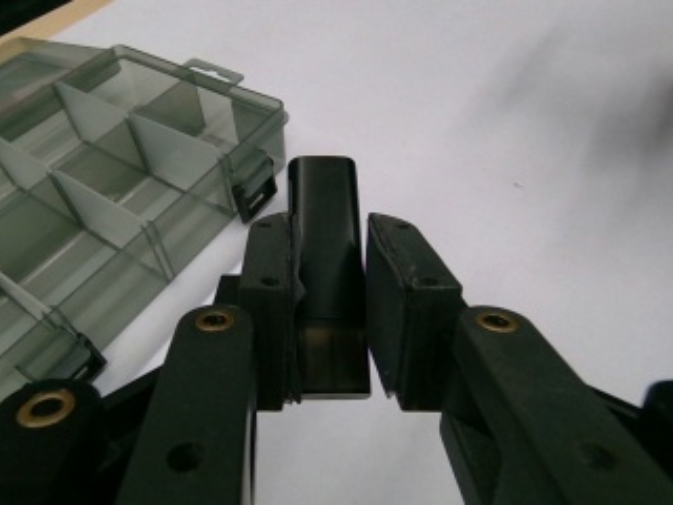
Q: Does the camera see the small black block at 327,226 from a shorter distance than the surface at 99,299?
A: Yep.
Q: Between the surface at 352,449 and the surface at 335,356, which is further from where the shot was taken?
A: The surface at 352,449, it's more distant.
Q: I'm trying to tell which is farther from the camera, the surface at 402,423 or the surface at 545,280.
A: It's the surface at 545,280.
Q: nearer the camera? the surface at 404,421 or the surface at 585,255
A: It looks like the surface at 404,421 is nearer.
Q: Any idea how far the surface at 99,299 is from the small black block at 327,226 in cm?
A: 11.7 cm
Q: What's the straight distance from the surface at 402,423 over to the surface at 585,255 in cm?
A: Close to 12.4 cm.
